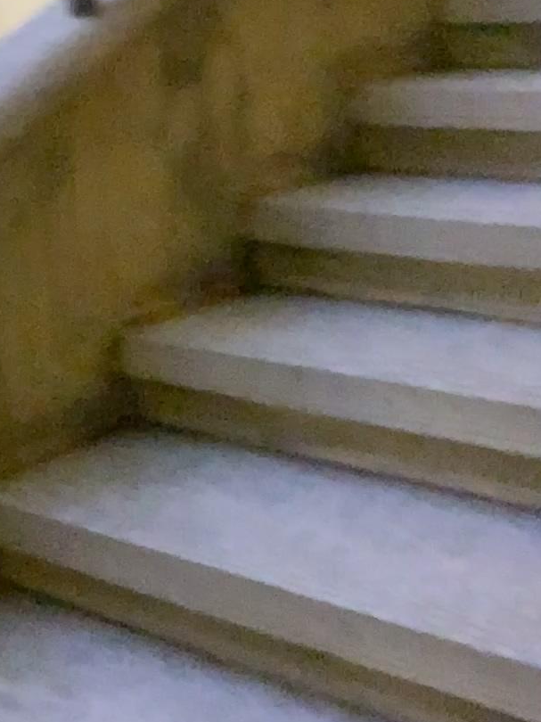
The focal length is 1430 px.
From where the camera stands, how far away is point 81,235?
6.99 ft

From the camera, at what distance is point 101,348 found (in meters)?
2.18

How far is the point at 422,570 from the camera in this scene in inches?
65.1

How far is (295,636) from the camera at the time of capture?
5.43 feet

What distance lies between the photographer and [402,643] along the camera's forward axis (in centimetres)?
154

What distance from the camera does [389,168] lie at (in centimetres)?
257

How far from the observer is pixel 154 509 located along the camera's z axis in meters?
1.86

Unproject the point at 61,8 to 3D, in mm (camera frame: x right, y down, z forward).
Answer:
(-318, -538, 2156)

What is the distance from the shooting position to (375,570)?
5.45 feet

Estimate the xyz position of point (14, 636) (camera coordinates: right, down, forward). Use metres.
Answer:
(-0.33, 0.35, 1.84)

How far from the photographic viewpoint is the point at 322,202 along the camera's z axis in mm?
2280

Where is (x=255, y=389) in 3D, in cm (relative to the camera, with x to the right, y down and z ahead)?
(-2, 4, 202)
